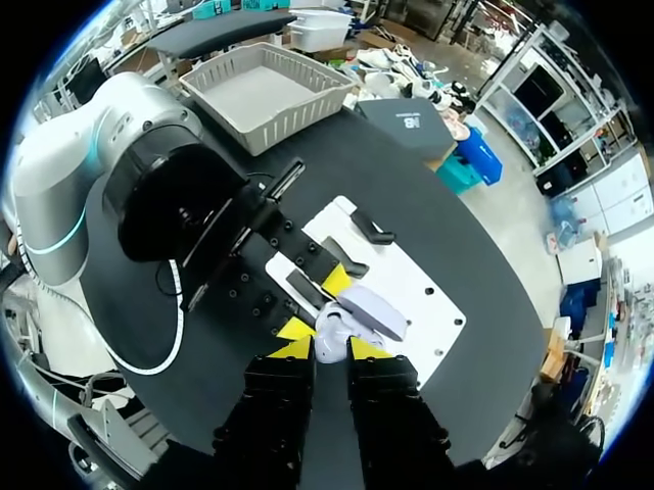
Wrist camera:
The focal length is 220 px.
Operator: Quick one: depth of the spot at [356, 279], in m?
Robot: 0.293 metres
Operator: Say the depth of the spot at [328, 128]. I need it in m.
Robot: 0.365 metres
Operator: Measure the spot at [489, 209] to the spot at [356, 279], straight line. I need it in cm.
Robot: 172.5 centimetres
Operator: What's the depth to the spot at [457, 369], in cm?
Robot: 29.1 centimetres
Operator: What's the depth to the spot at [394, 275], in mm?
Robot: 304 millimetres
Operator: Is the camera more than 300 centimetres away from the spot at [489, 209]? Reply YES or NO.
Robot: NO
